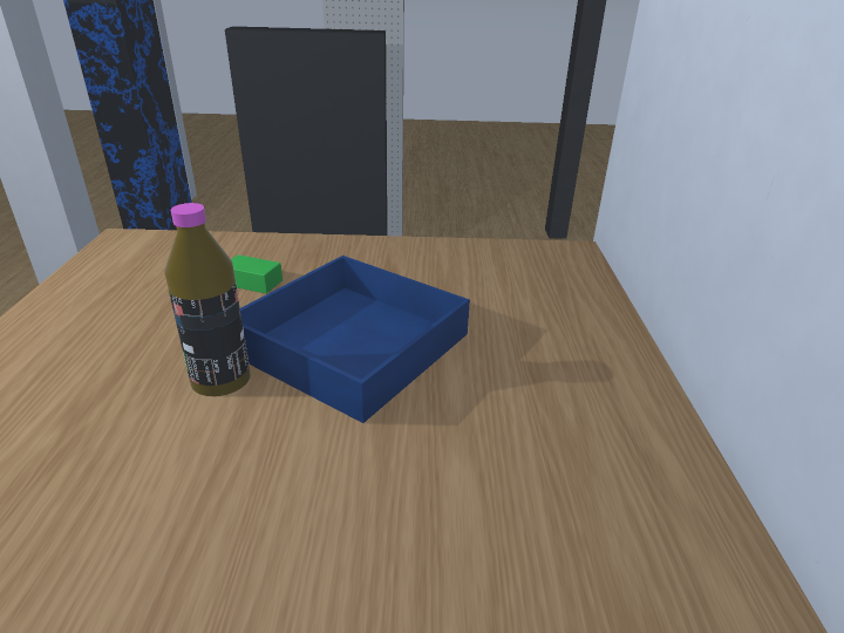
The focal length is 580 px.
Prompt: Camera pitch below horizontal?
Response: 31 degrees.

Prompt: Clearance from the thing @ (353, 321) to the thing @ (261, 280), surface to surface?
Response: 7 cm.

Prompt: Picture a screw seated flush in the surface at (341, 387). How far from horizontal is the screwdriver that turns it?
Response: 0 degrees.

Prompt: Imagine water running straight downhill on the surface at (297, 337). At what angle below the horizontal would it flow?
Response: 0 degrees.

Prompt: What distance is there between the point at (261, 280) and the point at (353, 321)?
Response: 16 cm.

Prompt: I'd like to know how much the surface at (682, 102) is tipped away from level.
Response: 90 degrees.

